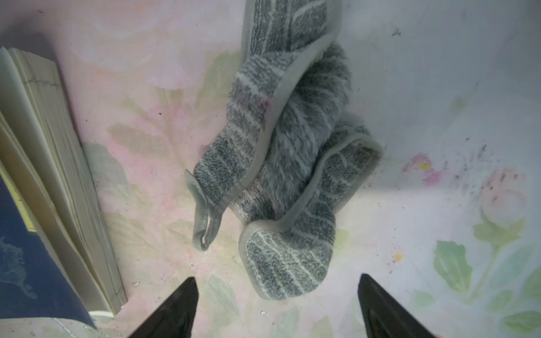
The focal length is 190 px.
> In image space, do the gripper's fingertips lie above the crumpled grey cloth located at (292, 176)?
no
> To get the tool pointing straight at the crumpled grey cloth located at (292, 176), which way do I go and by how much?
right: 11 mm / up: 41 mm
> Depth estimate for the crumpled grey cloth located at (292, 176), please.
around 101 mm
